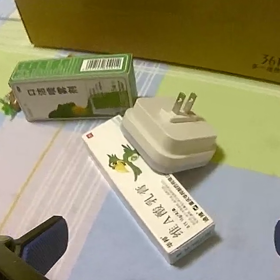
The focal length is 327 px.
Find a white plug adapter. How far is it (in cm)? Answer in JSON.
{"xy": [169, 133], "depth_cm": 22.9}
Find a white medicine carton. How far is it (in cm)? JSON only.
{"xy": [151, 188], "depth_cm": 23.1}
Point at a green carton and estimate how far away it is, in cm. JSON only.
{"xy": [74, 94], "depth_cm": 28.4}
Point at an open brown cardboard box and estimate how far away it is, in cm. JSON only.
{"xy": [168, 10], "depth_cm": 29.6}
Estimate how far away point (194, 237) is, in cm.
21.0
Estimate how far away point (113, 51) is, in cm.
36.3
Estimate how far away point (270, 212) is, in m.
0.246
